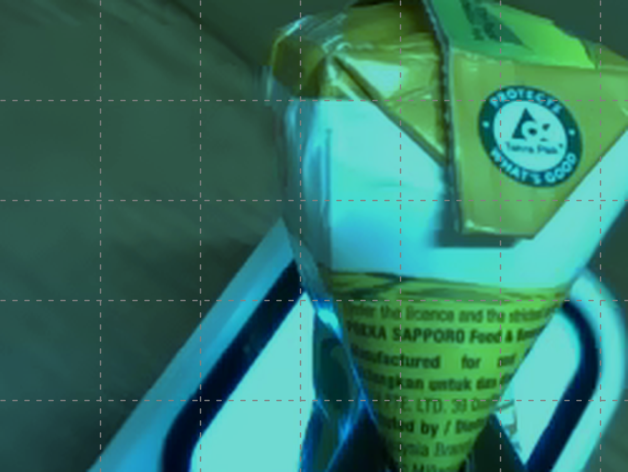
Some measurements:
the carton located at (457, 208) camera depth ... 74 millimetres
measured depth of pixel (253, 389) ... 171 millimetres
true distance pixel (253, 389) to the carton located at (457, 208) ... 105 millimetres
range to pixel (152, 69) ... 279 millimetres
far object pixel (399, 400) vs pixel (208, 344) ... Pixel (208, 344)
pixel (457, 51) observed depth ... 75 millimetres
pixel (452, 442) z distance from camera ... 80 millimetres
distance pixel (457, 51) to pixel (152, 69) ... 218 millimetres
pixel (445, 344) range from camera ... 78 millimetres
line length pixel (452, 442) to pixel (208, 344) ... 98 millimetres
